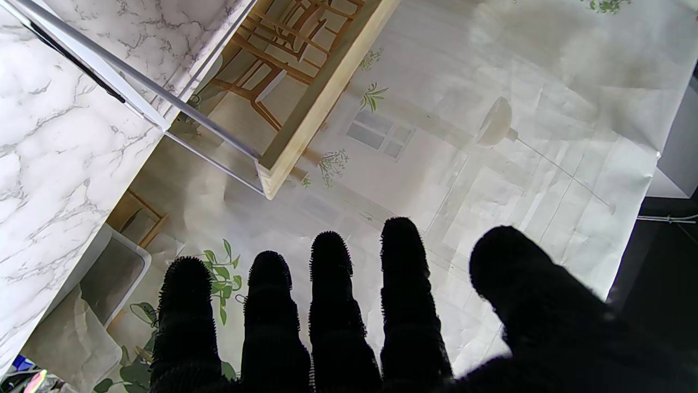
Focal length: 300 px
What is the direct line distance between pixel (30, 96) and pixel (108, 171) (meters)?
0.163
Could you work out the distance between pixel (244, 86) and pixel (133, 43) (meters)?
0.519
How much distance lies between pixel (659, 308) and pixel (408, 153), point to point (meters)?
2.101
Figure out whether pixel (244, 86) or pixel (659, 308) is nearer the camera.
pixel (244, 86)
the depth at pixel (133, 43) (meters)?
0.280
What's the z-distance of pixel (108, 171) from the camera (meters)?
0.364
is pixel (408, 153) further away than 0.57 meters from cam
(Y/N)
Y
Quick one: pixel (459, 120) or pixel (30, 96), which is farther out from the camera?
pixel (459, 120)
